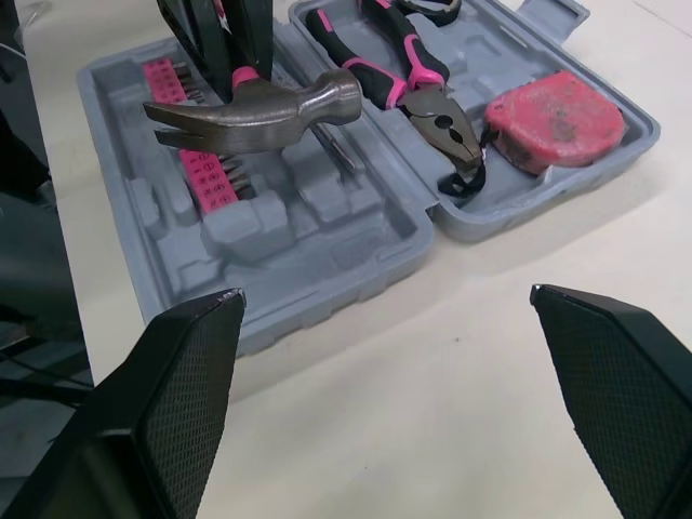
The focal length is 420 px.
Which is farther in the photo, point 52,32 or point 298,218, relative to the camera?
point 52,32

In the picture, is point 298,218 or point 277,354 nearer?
point 277,354

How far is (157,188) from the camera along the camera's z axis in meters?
0.205

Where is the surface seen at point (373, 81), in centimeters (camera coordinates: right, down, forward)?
(1.5, -9.7, 23.3)

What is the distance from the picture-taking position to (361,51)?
259 millimetres

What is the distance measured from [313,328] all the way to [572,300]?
10.8 cm

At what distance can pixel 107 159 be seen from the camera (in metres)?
0.209

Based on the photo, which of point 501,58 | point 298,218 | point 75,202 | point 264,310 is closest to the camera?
point 264,310

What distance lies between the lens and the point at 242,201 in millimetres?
190

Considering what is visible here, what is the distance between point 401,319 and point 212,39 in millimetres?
130

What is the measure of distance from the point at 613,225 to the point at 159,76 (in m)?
0.252

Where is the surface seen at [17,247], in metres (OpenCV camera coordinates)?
(-0.249, -0.009, 0.322)

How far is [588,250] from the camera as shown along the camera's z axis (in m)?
0.191

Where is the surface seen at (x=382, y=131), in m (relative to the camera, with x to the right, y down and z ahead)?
(0.018, -0.064, 0.215)

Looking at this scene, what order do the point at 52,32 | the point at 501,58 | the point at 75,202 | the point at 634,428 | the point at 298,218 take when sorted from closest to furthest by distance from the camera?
the point at 634,428 → the point at 298,218 → the point at 75,202 → the point at 501,58 → the point at 52,32

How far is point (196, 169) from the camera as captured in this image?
20.2 centimetres

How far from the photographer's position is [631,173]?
0.214 metres

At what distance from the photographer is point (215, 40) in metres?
0.159

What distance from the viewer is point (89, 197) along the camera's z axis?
0.713ft

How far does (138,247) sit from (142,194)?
1.24 inches

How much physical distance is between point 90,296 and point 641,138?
26.5 centimetres

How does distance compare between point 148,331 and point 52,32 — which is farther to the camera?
point 52,32

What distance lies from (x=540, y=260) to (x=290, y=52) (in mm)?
179
